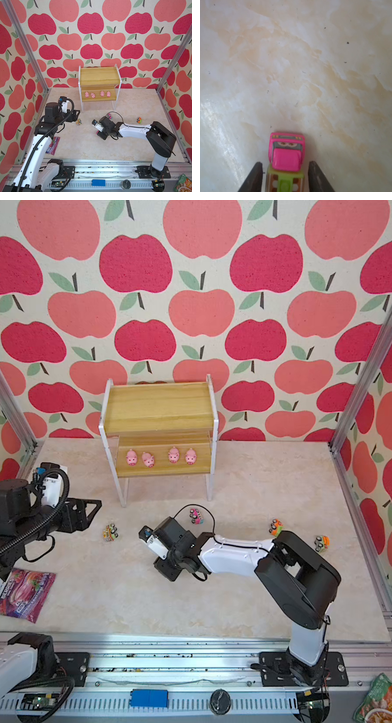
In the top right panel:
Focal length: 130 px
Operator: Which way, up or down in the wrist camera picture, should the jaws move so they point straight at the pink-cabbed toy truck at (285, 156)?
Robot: up
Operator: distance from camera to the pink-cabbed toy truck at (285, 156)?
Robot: 90 mm
